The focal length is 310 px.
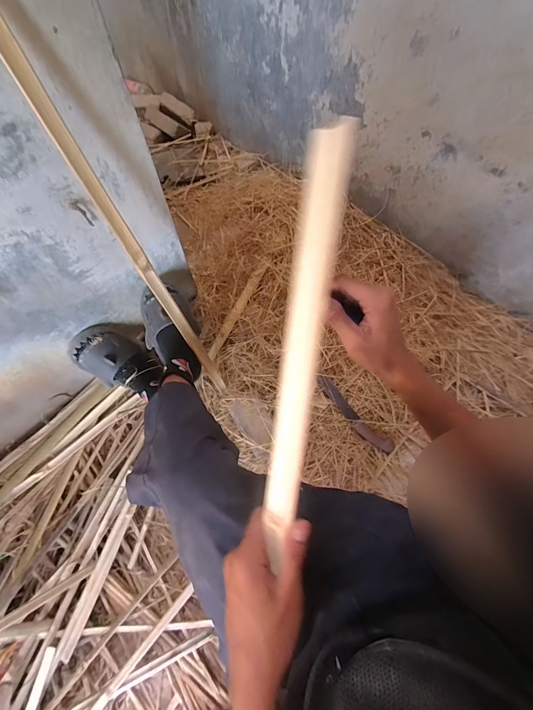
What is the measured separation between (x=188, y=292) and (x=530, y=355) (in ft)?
3.67

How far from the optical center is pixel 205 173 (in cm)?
135.2

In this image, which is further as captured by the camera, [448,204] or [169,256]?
[448,204]

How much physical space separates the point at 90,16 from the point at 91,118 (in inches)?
4.91

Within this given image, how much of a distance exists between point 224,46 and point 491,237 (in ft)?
3.70

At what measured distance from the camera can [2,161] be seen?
47.0 centimetres

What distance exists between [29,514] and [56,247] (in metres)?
0.67

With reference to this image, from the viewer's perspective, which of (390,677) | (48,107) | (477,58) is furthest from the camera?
(477,58)

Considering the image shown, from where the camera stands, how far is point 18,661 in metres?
0.68

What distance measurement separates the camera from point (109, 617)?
0.75 meters

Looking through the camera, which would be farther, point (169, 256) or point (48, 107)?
point (169, 256)

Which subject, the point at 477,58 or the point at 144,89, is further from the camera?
the point at 144,89

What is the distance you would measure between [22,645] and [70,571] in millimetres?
150

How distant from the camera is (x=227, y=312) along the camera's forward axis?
1.01 meters

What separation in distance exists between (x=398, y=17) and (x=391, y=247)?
1.930 ft

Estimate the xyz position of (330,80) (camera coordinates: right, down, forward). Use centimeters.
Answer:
(19.6, -83.5, 95.0)

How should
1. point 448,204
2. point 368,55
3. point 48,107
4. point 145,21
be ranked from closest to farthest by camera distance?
point 48,107 → point 368,55 → point 448,204 → point 145,21

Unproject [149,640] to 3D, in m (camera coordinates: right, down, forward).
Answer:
(-0.267, 0.651, 0.711)

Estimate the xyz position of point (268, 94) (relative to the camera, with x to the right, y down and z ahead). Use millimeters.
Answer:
(6, -948, 1135)

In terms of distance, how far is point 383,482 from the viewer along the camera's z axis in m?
0.87

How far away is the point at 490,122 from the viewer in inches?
30.20

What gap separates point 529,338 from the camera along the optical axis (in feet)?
3.34

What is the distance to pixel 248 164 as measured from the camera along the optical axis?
4.433ft
